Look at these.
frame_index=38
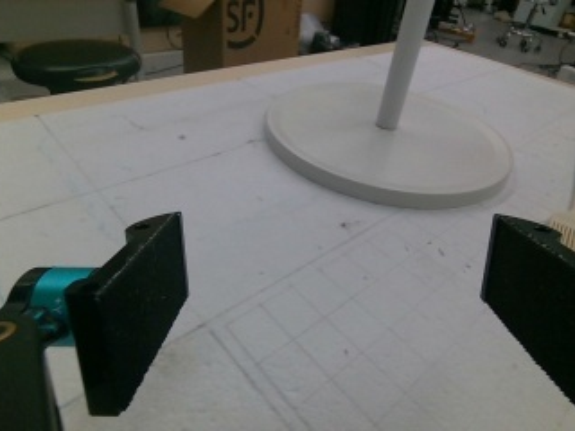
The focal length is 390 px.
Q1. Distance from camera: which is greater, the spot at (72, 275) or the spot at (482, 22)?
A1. spot at (482, 22)

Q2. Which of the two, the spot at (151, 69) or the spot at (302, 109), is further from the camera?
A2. spot at (151, 69)

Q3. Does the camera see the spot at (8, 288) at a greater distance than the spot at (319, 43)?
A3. No.

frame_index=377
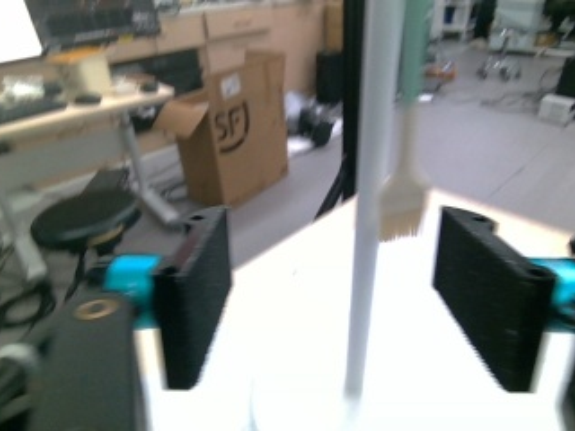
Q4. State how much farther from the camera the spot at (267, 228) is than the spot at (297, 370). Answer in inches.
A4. 57.2

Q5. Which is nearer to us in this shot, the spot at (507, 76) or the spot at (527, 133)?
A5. spot at (527, 133)

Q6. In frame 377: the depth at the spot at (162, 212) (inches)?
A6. 75.9

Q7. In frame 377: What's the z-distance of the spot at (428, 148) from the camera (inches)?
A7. 105.8

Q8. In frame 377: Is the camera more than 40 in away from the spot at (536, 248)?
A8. No.

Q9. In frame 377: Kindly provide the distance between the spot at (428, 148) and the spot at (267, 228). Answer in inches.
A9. 57.2

